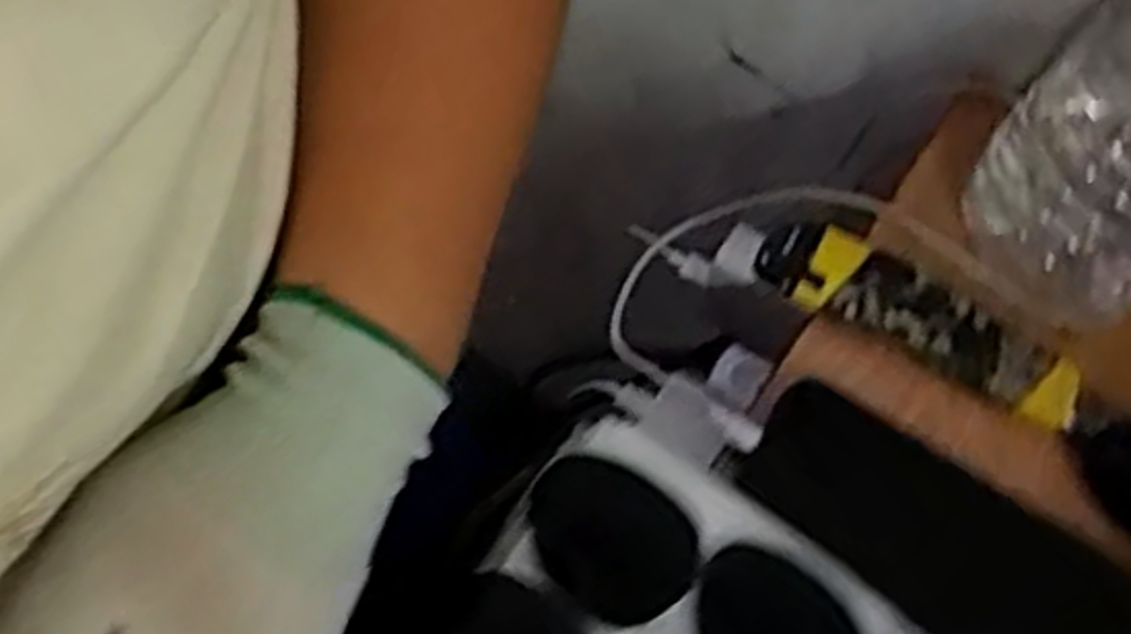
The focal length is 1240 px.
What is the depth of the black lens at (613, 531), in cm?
38.8
